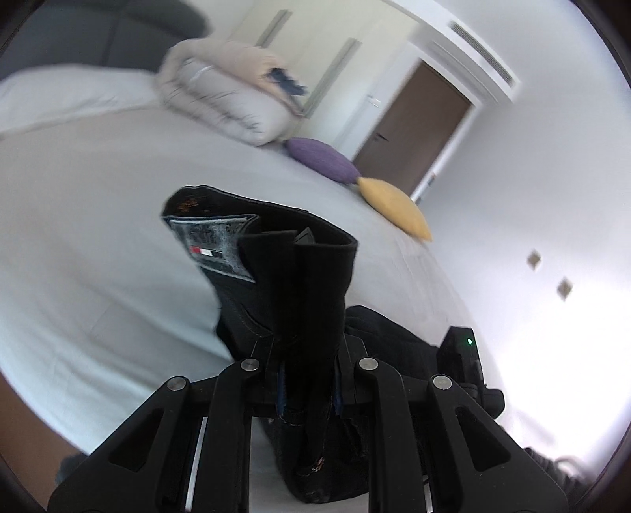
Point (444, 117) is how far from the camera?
272.1 centimeters from the camera.
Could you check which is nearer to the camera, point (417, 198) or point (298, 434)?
Point (298, 434) is nearer the lens.
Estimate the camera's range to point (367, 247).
Somewhere near 72.4 centimeters.
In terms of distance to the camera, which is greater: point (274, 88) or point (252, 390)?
Point (274, 88), it's more distant.
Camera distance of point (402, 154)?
Roughly 308.3 centimeters.
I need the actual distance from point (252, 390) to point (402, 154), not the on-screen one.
approx 361.6 centimeters
